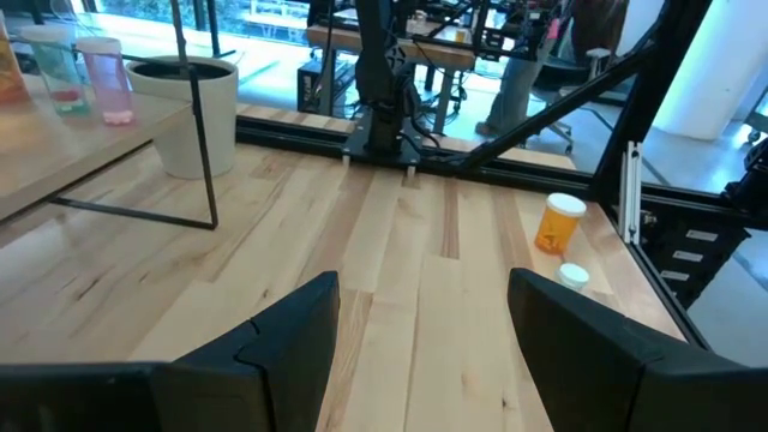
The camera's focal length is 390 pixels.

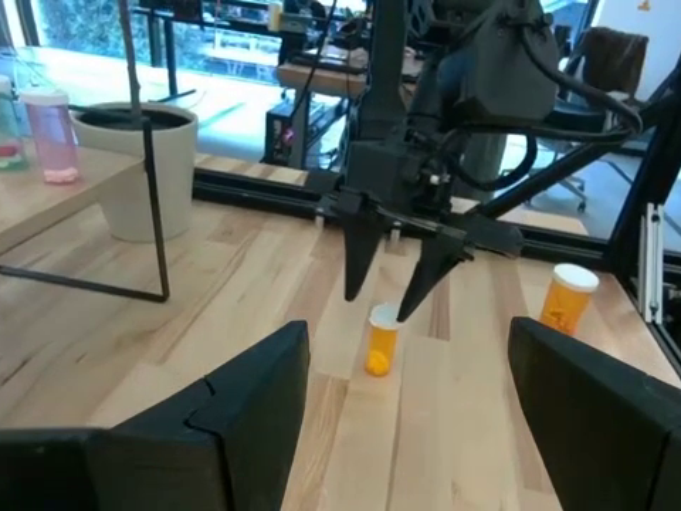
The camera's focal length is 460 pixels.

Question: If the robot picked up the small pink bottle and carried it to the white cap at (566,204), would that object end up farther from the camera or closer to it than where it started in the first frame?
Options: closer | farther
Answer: farther

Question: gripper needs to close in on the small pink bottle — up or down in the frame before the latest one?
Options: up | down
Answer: up

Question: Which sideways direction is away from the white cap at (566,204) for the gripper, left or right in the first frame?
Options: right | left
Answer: left

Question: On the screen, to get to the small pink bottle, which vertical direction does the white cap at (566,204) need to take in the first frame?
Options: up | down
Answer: up

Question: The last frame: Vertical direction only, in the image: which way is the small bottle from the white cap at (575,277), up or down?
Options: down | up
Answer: up

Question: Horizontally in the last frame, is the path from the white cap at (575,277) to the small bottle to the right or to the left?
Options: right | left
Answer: left

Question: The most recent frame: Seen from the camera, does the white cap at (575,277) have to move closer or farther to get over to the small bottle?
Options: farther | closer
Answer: closer

